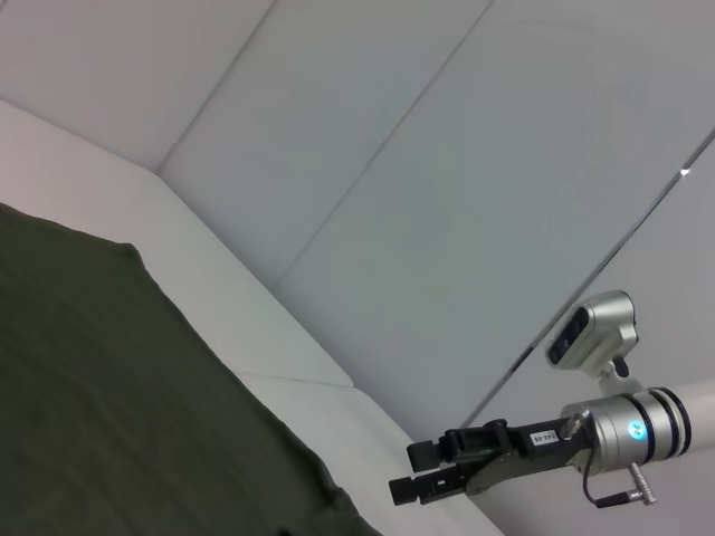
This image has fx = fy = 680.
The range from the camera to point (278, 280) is 109.3 centimeters.
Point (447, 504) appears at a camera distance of 79.4 centimeters.
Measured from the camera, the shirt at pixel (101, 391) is 50.1 centimeters away.
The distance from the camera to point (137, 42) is 104.5 centimeters.
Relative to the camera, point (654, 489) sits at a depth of 80.9 centimeters.
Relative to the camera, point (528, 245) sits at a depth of 92.6 centimeters.
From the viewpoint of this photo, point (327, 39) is 111.9 centimeters away.
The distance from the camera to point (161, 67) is 109.7 centimeters.
